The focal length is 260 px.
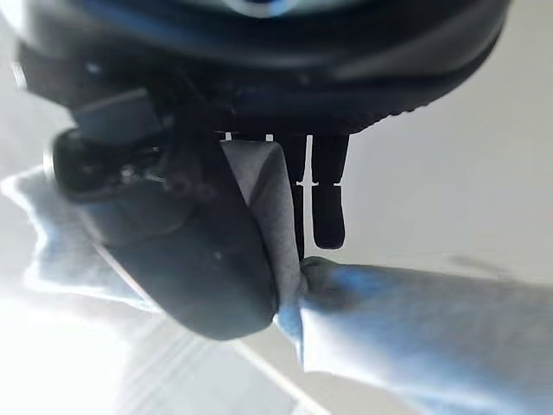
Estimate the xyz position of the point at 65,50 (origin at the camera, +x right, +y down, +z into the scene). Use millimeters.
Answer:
(-38, -30, 46)

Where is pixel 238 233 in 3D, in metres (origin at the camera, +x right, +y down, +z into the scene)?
(-0.010, 0.005, 0.071)

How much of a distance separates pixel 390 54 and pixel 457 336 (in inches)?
3.89

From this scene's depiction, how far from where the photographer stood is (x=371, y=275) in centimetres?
10.9

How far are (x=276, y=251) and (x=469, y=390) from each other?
84 mm

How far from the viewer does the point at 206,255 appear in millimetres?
69

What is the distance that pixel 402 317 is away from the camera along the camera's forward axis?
100mm

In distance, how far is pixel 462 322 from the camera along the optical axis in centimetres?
9.9

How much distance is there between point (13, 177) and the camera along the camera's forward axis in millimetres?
76

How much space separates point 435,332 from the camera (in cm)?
9.7

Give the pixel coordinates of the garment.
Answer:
[415,319]

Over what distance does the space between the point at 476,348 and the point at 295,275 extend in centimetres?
7.1

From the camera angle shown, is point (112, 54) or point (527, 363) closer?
point (112, 54)

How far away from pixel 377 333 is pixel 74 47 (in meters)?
0.117

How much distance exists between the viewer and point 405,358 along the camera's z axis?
96mm

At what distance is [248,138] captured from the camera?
0.095 metres

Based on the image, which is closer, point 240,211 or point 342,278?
point 240,211
